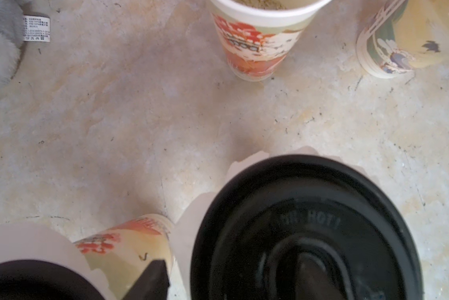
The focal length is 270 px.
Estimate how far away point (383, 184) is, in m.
0.277
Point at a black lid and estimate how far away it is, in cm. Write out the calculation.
Location: (298, 206)
Edge pixels: (192, 260), (417, 257)
Apparent size = √((417 − 192)² + (260 − 257)²) = 225 px
Real size ≈ 8.1 cm
Distance = focal length × real size / apparent size = 270 × 8.1 / 225 = 9.7 cm
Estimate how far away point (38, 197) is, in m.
0.286
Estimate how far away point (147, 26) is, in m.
0.302
